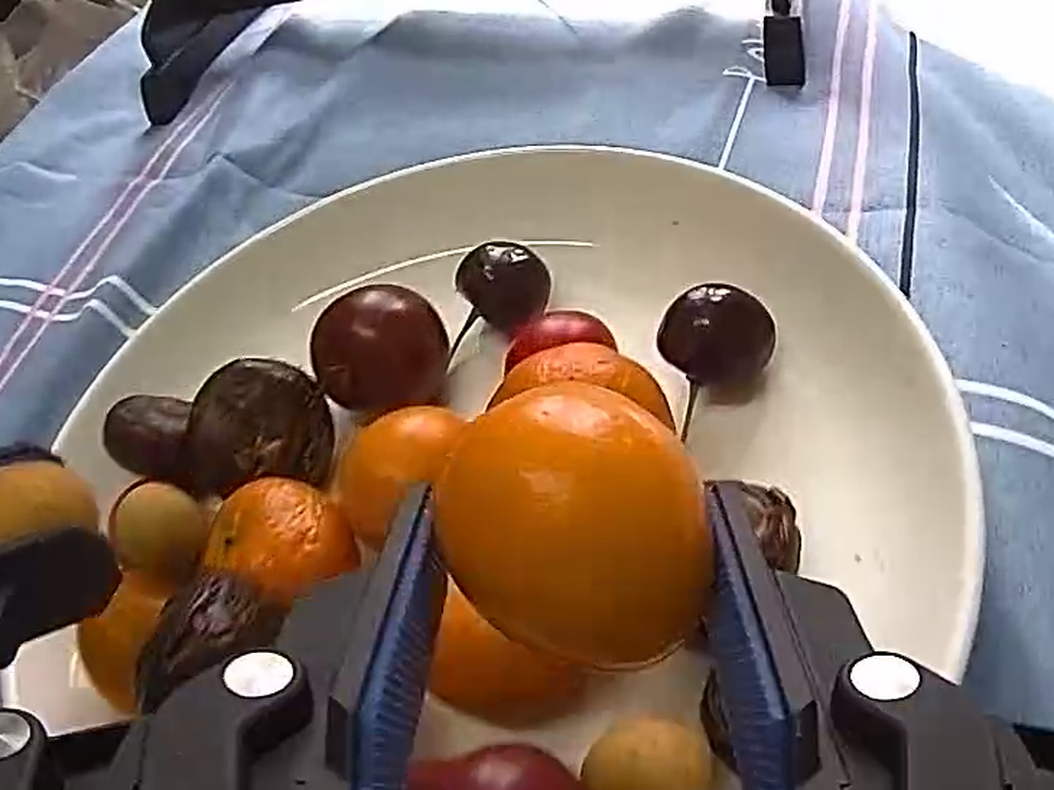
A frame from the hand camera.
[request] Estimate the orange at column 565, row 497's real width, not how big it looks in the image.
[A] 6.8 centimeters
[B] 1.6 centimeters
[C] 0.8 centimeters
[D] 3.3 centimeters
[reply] [D]
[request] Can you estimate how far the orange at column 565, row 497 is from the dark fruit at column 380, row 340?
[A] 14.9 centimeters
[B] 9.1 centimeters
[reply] [A]
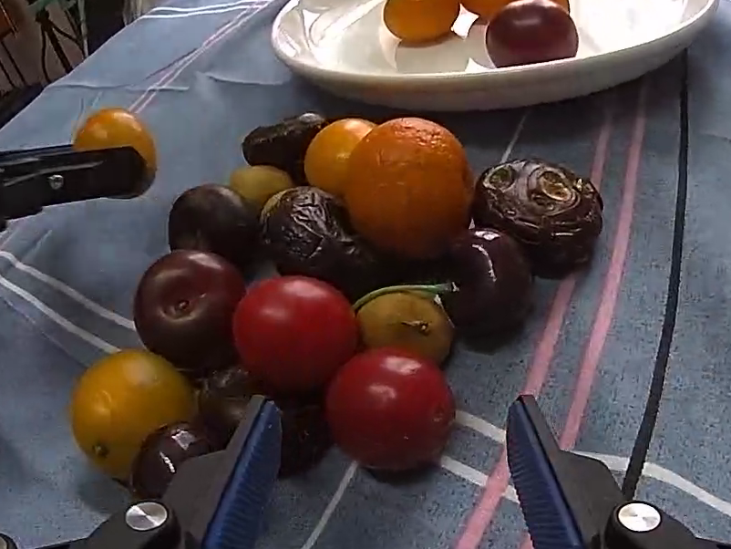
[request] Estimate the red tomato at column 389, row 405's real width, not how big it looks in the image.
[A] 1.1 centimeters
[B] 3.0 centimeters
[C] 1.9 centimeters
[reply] [B]
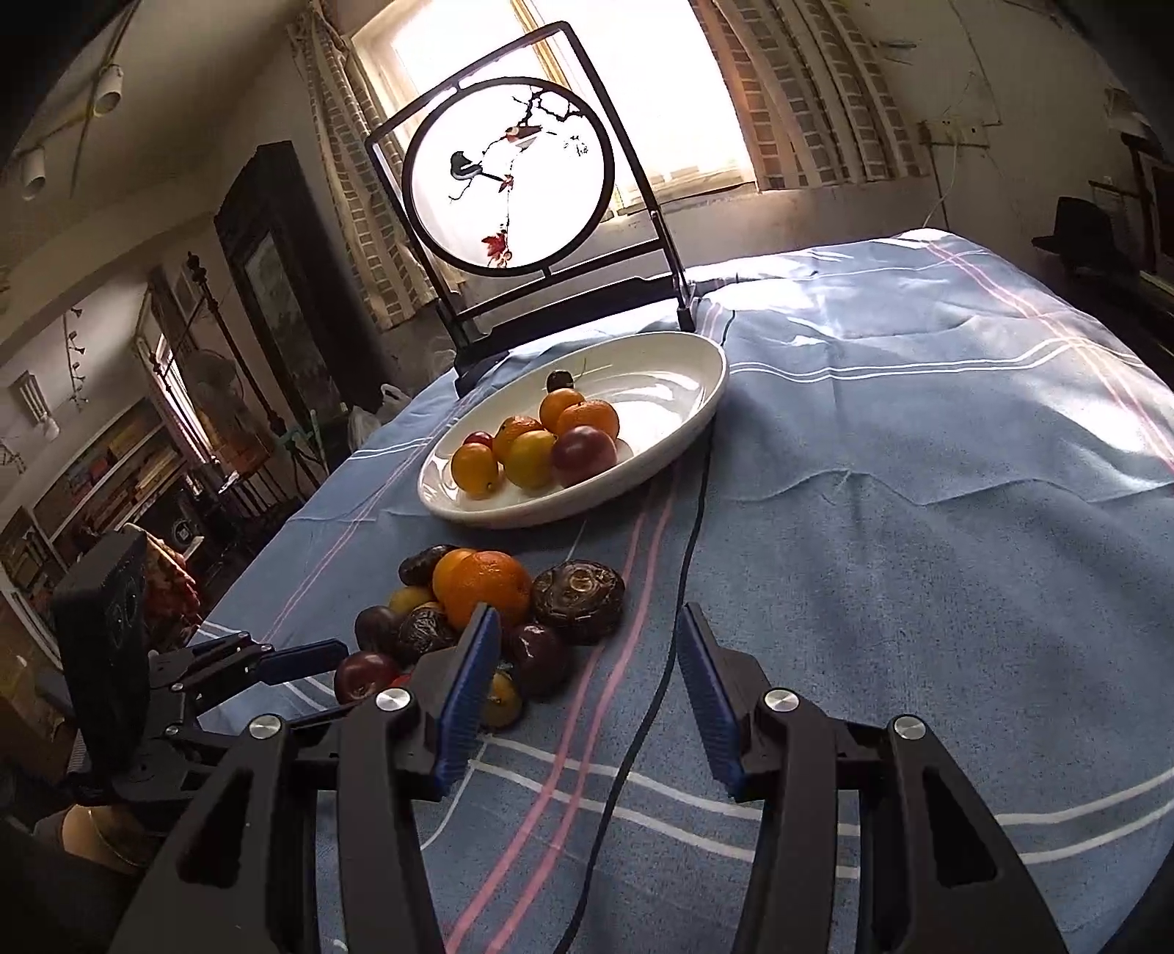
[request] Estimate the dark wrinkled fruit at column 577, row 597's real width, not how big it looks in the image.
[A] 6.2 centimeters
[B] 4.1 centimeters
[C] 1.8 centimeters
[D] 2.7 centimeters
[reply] [B]
